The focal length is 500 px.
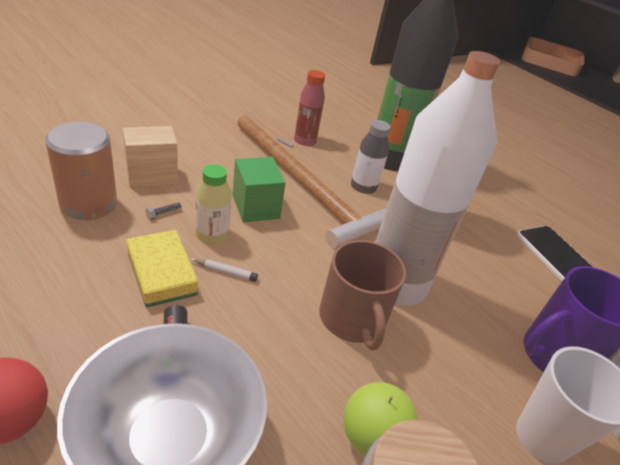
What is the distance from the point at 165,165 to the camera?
0.738 meters

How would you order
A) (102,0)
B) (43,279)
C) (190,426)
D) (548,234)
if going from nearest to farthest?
(190,426), (43,279), (548,234), (102,0)

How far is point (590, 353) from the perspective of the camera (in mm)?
497

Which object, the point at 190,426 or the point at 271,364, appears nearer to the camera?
the point at 190,426

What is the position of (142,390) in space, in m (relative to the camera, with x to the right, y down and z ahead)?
(-0.165, 0.156, 0.495)

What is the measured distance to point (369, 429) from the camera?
0.453m

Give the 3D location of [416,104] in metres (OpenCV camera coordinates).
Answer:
(0.170, -0.205, 0.809)

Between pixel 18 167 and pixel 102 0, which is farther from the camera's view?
pixel 102 0

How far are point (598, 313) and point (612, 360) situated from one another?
0.075 metres

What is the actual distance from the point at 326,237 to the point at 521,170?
47.9 centimetres

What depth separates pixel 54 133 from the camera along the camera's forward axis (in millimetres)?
624

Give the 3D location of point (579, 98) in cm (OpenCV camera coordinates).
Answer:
(70.3, -35.0, 130.9)

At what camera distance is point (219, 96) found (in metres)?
0.998

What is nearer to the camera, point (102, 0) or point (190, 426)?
point (190, 426)

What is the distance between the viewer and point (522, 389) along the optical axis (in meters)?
0.579

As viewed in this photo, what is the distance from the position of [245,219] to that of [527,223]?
0.468 m

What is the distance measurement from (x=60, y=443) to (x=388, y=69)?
1094mm

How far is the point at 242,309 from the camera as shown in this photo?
1.982 ft

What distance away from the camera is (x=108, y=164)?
64.7 cm

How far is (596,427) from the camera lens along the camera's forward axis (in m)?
0.446

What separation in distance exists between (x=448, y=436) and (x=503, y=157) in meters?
0.755

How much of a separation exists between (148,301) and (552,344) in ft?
1.539

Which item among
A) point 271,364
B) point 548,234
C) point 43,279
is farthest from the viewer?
point 548,234
